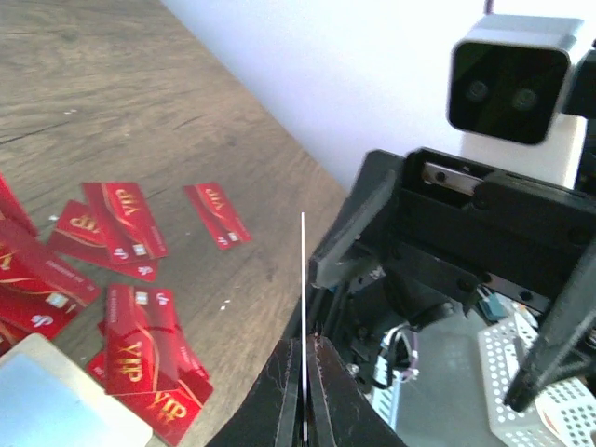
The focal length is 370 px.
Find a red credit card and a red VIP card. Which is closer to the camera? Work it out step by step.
Red credit card: at (216, 211), depth ≈ 42.0 cm
Red VIP card: at (142, 335), depth ≈ 28.4 cm
Comparison: 28.4 < 42.0
Closer to the camera: red VIP card
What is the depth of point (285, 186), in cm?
55.0
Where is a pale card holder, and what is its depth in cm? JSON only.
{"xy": [52, 405], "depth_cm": 22.0}
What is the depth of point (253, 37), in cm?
64.7
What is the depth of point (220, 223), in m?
0.415
